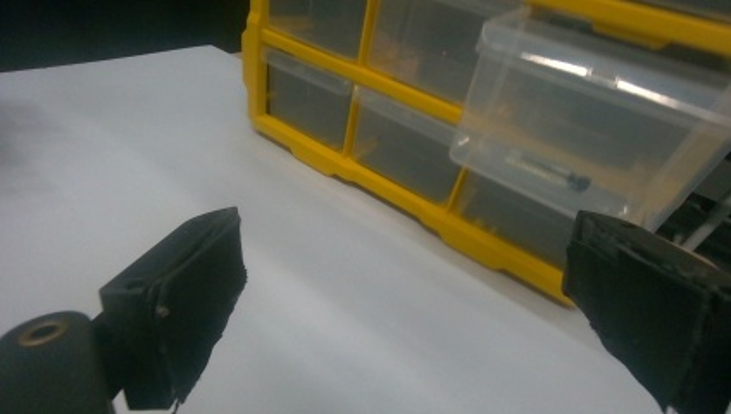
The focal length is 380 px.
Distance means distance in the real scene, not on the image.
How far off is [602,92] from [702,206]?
176.8cm

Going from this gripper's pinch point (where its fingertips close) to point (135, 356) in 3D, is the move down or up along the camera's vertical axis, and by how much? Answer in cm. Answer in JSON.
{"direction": "down", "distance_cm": 1.8}

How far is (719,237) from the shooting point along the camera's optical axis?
165.3 cm

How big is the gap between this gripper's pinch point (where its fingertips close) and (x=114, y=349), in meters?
0.074

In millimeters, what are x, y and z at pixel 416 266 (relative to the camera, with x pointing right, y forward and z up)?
(44, 322, -52)

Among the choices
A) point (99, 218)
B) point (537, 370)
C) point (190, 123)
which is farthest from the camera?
point (190, 123)

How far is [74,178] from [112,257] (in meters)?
0.114

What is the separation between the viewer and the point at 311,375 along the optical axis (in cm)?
23.2

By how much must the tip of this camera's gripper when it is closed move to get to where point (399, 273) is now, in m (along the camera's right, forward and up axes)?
(0.020, 0.199, -0.049)

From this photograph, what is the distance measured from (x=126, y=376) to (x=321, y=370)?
7.47 inches

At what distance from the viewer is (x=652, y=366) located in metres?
0.068

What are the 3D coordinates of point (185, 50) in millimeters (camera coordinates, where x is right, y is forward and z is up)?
(-294, 611, 255)

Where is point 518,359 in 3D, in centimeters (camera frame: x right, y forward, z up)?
(10.9, 26.6, -10.9)

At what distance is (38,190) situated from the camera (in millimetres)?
314

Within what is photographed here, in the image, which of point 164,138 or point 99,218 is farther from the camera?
point 164,138

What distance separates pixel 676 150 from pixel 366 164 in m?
0.256

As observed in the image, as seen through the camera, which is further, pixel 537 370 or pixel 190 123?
pixel 190 123

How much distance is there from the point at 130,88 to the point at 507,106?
483mm

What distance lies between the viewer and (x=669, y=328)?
6.4 centimetres

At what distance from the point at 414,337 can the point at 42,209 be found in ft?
1.017

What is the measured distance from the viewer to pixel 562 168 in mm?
200

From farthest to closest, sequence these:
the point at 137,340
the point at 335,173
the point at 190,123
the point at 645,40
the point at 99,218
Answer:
the point at 190,123
the point at 335,173
the point at 99,218
the point at 645,40
the point at 137,340

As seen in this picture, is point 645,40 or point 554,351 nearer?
point 645,40

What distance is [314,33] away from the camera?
1.145ft

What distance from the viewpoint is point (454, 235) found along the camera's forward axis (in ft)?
1.113

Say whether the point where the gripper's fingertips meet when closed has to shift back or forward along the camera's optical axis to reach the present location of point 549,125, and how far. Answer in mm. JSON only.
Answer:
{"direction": "forward", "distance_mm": 79}

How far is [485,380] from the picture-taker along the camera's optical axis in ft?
0.817
